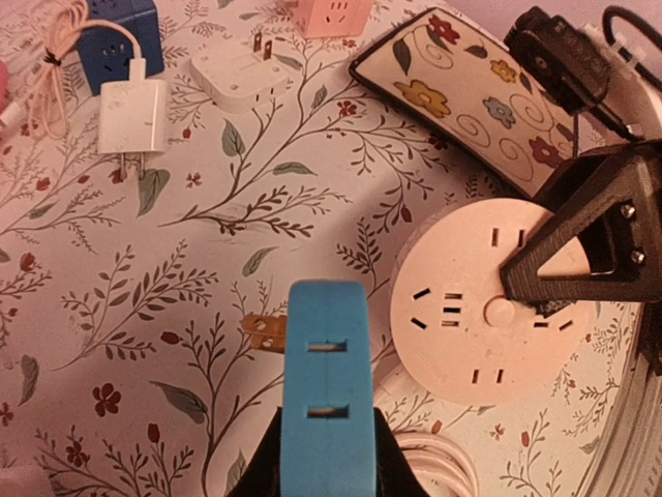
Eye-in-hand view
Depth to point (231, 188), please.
202 mm
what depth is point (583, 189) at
123 mm
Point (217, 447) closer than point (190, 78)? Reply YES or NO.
YES
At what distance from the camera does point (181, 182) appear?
196 mm
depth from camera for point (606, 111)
122 mm
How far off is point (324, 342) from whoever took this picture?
65 mm
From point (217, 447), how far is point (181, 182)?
148 mm
